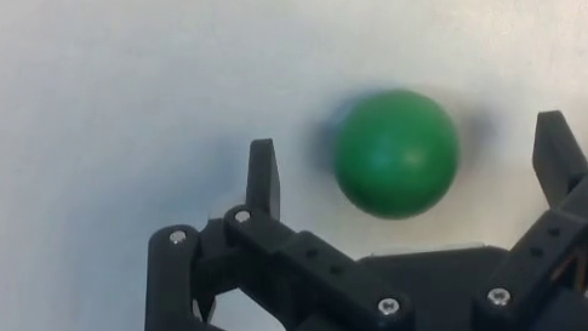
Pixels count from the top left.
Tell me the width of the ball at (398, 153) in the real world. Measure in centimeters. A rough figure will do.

I'd estimate 4 cm.

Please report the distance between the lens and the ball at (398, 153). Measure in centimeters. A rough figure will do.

Somewhere near 23 cm.

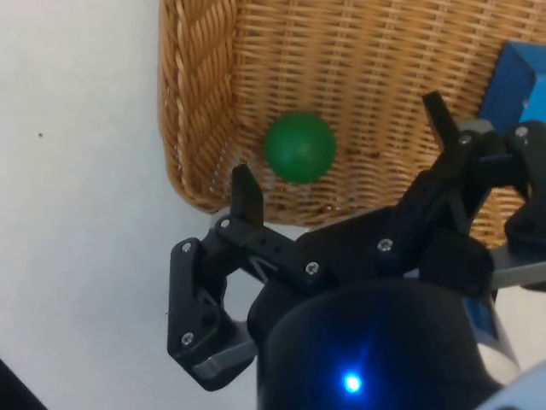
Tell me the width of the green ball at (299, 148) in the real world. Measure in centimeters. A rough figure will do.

I'd estimate 4 cm.

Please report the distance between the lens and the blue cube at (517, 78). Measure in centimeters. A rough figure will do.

Somewhere near 27 cm.

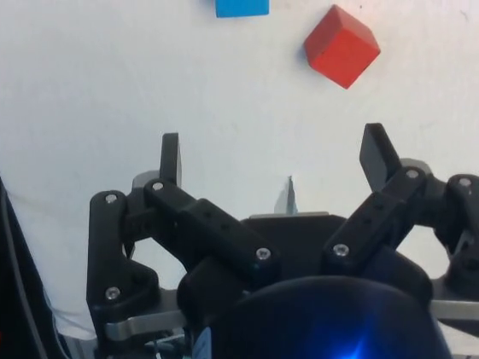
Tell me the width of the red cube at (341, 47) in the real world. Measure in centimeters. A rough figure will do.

I'd estimate 7 cm.

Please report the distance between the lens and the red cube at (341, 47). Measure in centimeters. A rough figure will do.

Somewhere near 50 cm.

